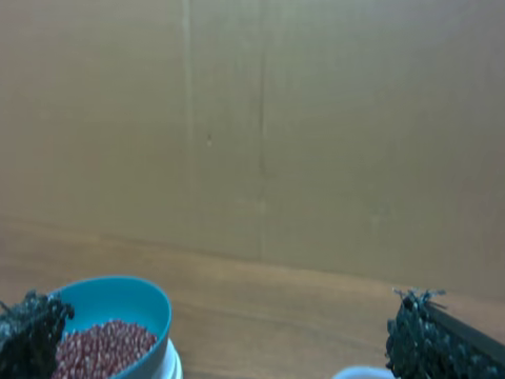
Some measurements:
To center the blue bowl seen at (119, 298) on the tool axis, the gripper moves 0.14 meters left and 0.23 meters down.
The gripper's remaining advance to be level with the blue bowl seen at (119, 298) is 0.25 meters.
